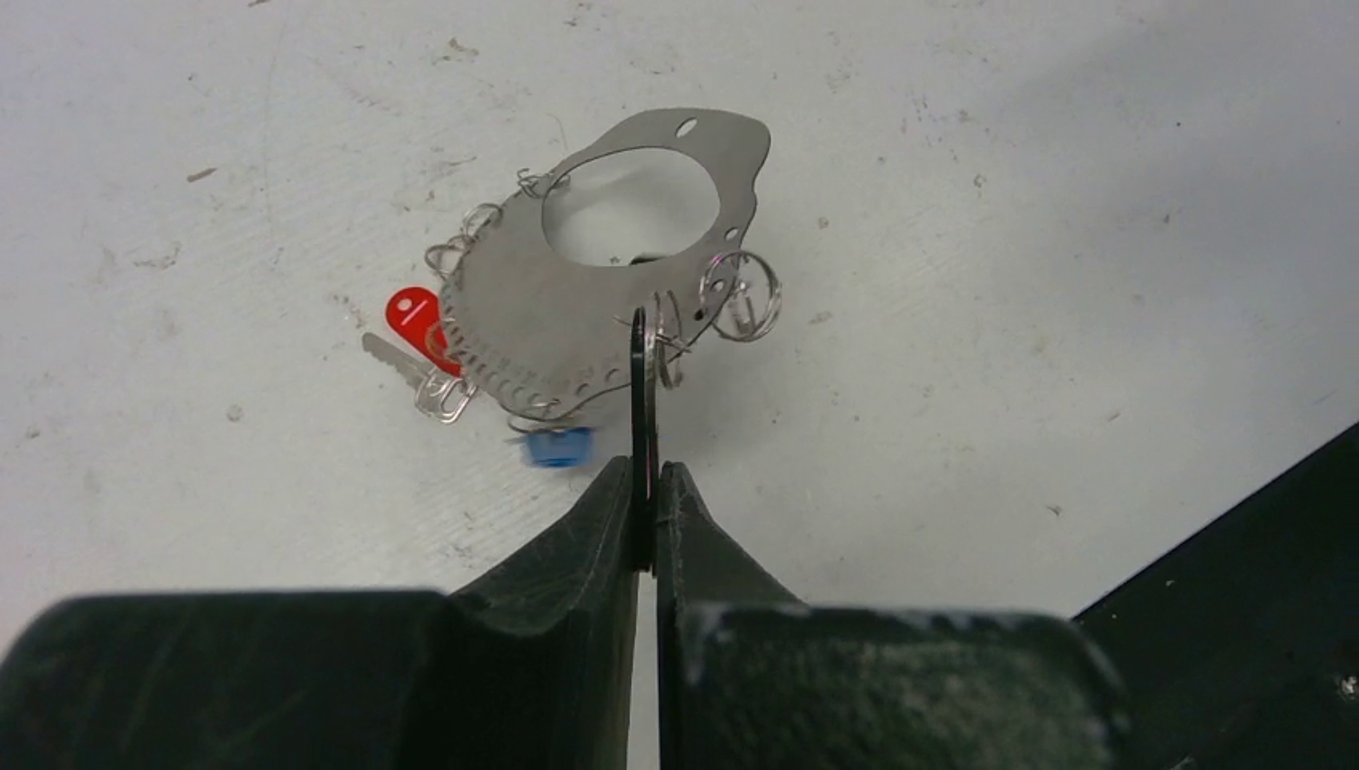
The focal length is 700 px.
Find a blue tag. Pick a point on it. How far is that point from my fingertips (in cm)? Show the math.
Where the fingertips would meet: pixel (651, 472), depth ≈ 14.9 cm
Blue tag: pixel (558, 448), depth ≈ 26.5 cm
Ahead = object depth - fingertip depth = 26.5 - 14.9 = 11.6 cm
Right of the fingertips ≈ -3.9 cm
Down from the fingertips ≈ 0.4 cm
Straight-line distance = √(ahead² + right² + down²) = √(11.6² + (-3.9)² + 0.4²) = 12.2 cm
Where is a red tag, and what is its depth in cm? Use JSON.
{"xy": [403, 305], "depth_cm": 29.0}
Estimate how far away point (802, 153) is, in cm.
31.7
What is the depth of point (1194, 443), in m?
0.295
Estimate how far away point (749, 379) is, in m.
0.291
